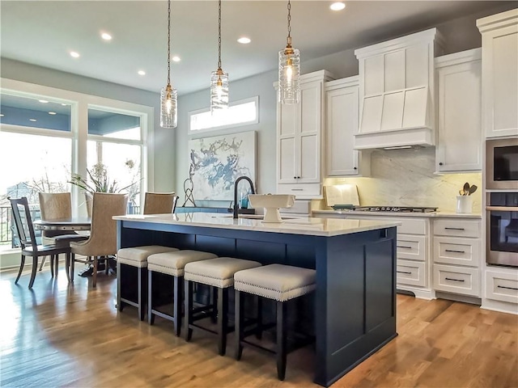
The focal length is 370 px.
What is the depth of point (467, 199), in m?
3.961
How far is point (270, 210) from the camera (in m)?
2.633
